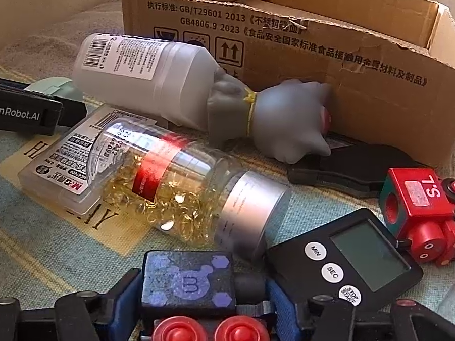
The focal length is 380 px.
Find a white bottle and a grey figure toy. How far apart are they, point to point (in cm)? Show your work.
White bottle: at (138, 74), depth ≈ 20.8 cm
Grey figure toy: at (287, 119), depth ≈ 20.5 cm
Offset in the image plane ≈ 8.9 cm
Depth offset = 20.8 − 20.5 = 0.3 cm
Distance = √(offset in the image plane² + depth offset²) = √(8.9² + 0.3²) = 8.9 cm
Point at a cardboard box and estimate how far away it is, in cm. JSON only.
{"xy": [396, 60], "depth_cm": 19.3}
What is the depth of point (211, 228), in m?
0.160
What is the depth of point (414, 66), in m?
0.189
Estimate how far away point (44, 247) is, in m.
0.181
